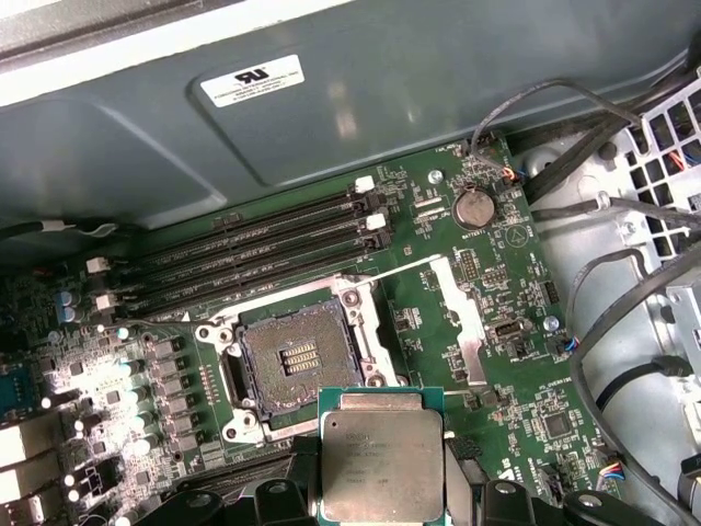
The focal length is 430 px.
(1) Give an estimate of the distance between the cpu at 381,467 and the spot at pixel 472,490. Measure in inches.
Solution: Somewhere around 1.6 inches.
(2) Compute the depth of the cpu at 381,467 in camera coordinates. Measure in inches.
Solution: Around 5.6 inches.
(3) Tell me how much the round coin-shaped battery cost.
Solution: I can't tell its price from a photo.
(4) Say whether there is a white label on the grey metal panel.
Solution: Yes, there is.
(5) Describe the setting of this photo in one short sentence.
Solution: It is the inside of a metal computer case with a green circuit board in it.
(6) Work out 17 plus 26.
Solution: 43
